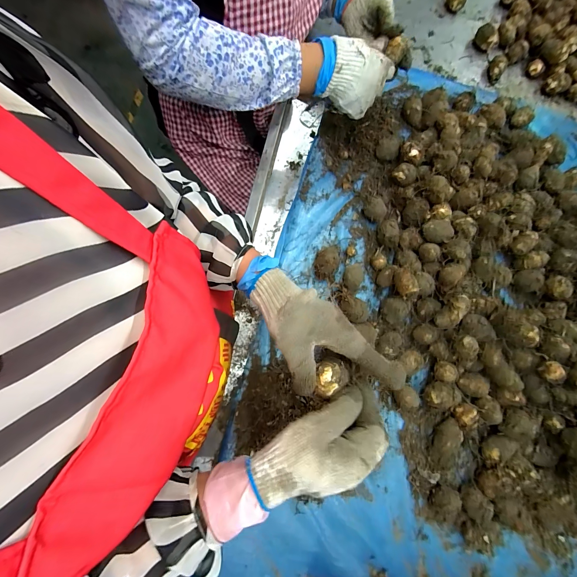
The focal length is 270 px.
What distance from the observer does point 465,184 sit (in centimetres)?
50.6

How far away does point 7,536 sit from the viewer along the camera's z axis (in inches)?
5.47

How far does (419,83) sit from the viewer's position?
0.590 m

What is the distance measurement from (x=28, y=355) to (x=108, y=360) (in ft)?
0.141

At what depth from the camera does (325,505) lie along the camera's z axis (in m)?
0.429

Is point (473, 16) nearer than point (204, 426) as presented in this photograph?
No

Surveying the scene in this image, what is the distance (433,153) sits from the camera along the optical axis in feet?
1.643

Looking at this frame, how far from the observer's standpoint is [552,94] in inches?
23.43

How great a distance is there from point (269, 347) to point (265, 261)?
20.9 cm

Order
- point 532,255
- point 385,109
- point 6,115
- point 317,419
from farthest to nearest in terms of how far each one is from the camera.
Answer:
1. point 385,109
2. point 532,255
3. point 317,419
4. point 6,115

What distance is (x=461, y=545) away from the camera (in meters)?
0.434

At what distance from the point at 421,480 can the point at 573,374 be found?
0.273 meters

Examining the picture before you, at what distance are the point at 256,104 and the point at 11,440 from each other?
44.2cm

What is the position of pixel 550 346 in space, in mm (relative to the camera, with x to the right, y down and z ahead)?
(398, 88, 418)

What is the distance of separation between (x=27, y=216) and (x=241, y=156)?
1.579ft

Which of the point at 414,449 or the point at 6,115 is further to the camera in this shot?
the point at 414,449

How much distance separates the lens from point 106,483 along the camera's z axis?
0.609 feet

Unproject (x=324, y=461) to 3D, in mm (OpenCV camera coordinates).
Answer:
(32, 154, 245)

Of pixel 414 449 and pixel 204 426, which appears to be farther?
pixel 414 449

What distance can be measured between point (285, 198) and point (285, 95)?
166mm

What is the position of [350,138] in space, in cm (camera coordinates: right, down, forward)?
(12.0, -29.2, 53.6)

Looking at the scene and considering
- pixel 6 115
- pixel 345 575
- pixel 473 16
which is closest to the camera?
pixel 6 115

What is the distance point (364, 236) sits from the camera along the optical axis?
516 millimetres
